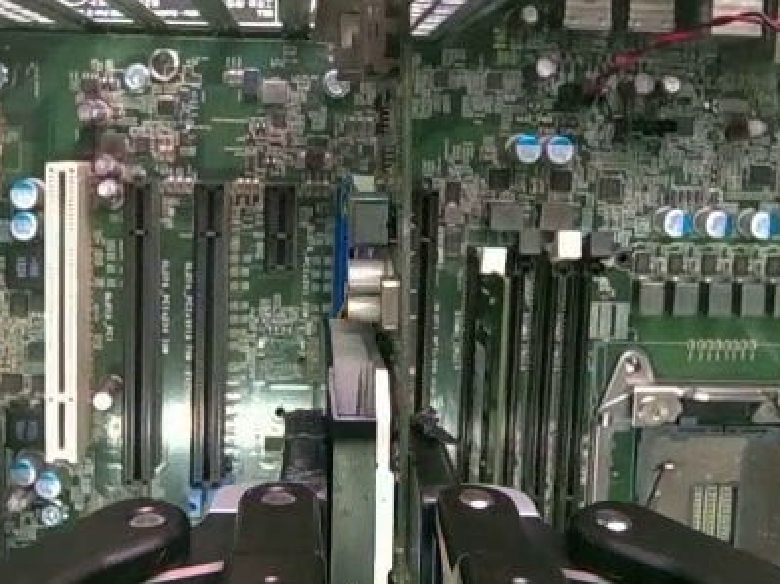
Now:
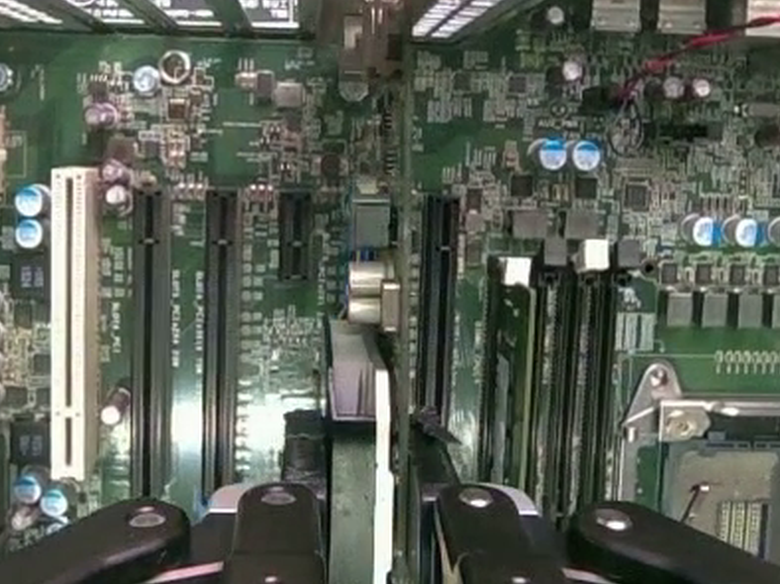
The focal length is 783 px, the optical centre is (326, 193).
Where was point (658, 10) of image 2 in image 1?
[628, 9]
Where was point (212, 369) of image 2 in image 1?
[201, 356]
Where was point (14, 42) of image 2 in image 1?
[9, 41]
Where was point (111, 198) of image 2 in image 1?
[103, 192]
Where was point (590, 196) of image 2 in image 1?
[566, 189]
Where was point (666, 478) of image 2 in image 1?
[639, 462]
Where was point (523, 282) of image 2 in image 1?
[499, 271]
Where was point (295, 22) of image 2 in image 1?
[280, 22]
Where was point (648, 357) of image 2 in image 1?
[622, 344]
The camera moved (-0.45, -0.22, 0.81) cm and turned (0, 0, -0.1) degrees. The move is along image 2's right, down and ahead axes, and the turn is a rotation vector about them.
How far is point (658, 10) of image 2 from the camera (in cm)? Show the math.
Same point in image 1: (628, 9)
Lens distortion: small
Without the rotation = (628, 9) rotated by (0, 0, 0.1) degrees = (628, 10)
Parallax in x = 628 - 658 = -30 px
Pixels from centre = 628 - 326 = 302 px
Depth = (focal length × move right - pixels from centre × move ahead) / parallax = (783 × (-0.45) - 302 × 0.81) / (-30) = (-352.35 - 244.62) / (-30) = -596.97 / (-30) = 19.9 cm
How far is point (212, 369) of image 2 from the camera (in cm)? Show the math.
Same point in image 1: (201, 356)
Lens distortion: small
Without the rotation = (201, 356) rotated by (0, 0, 0.1) degrees = (201, 356)
Parallax in y = 356 - 369 = -13 px
Pixels from centre = 356 - 193 = 163 px
Depth = (focal length × move down - pixels from centre × move ahead) / parallax = (783 × (-0.22) - 163 × 0.81) / (-13) = (-172.26 - 132.03) / (-13) = -304.29 / (-13) = 23.4 cm
